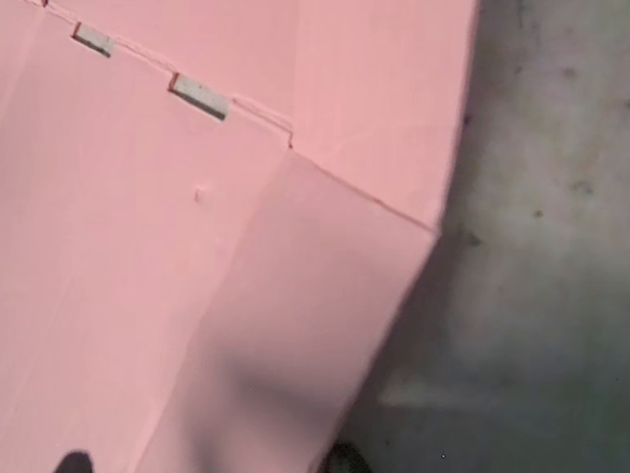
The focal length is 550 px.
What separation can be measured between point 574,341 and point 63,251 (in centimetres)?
11.4

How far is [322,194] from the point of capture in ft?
0.35

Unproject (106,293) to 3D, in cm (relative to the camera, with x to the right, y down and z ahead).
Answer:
(-5.2, 1.3, 13.2)

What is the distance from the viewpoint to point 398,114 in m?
0.10

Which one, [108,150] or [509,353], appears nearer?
[509,353]

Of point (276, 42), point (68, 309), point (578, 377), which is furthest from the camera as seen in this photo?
point (68, 309)

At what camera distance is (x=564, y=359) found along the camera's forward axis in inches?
3.70

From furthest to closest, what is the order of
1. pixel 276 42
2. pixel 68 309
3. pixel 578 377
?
pixel 68 309
pixel 276 42
pixel 578 377

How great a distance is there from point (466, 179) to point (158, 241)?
2.65 inches

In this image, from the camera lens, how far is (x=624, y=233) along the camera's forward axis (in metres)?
0.09

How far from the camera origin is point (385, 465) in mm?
104

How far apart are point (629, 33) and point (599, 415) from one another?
53 mm

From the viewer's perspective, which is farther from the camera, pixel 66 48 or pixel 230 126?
pixel 66 48

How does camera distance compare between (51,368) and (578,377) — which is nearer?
(578,377)

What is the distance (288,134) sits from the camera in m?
0.11

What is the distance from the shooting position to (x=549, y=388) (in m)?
0.10

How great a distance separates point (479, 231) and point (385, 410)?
3.3 centimetres

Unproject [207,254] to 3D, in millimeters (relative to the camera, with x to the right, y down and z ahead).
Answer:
(-24, 4, 120)

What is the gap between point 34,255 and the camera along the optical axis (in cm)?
14.6

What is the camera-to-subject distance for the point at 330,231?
105mm

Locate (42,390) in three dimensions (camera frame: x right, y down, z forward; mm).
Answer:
(-72, 38, 140)

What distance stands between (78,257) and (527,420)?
103 millimetres

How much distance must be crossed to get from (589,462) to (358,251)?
1.64 inches
